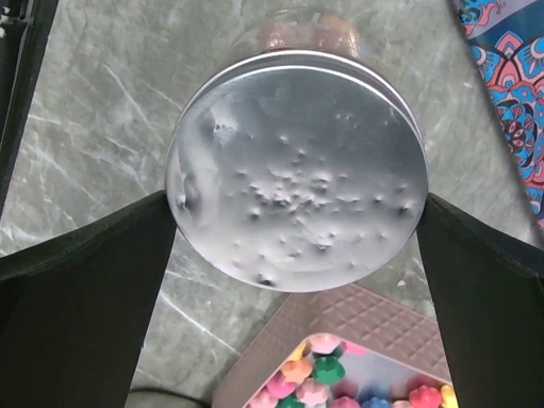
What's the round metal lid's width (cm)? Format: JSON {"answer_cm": 8.0}
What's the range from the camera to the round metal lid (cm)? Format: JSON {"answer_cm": 13.1}
